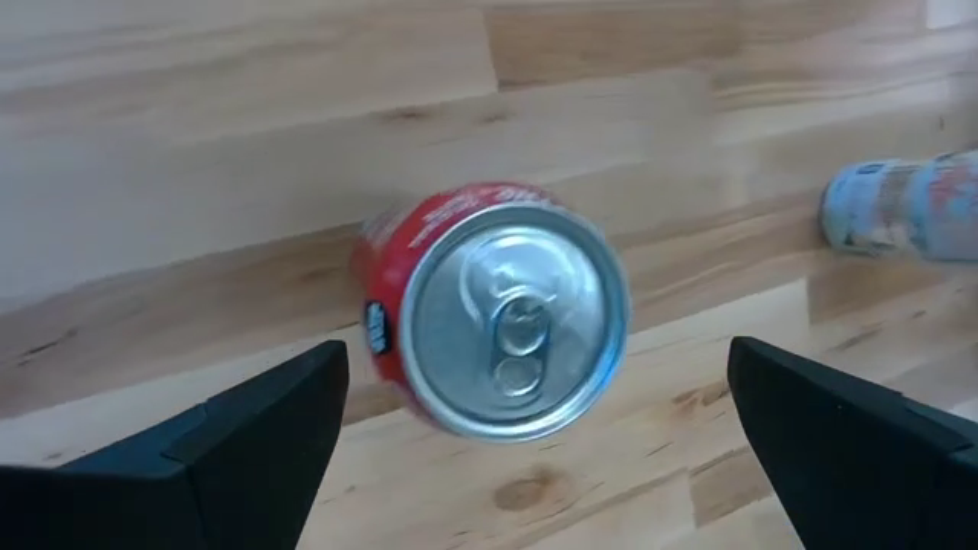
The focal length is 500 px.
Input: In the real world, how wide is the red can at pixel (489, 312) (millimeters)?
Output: Something like 63 mm.
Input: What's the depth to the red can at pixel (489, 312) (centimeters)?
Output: It's roughly 11.0 cm from the lens.
